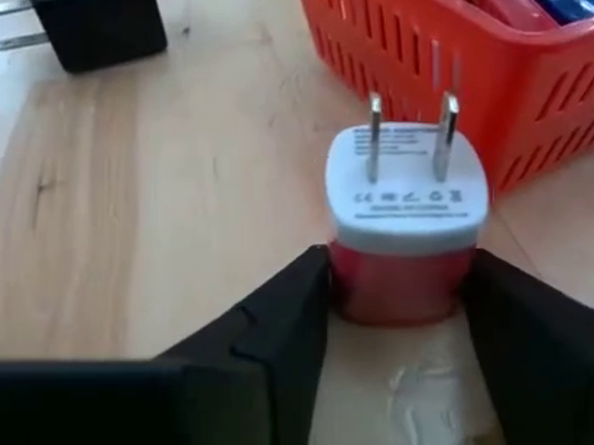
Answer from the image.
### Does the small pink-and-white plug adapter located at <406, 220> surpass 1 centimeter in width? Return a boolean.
True

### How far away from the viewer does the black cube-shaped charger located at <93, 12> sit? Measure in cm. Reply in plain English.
In camera coordinates, the black cube-shaped charger located at <93, 12> has a depth of 14.5 centimeters.

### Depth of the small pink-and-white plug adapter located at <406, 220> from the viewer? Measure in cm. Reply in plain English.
The distance between the lens and the small pink-and-white plug adapter located at <406, 220> is 7.0 centimeters.

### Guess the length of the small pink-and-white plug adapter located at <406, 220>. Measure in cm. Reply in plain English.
The real-world length of the small pink-and-white plug adapter located at <406, 220> comes to approximately 4.1 centimeters.

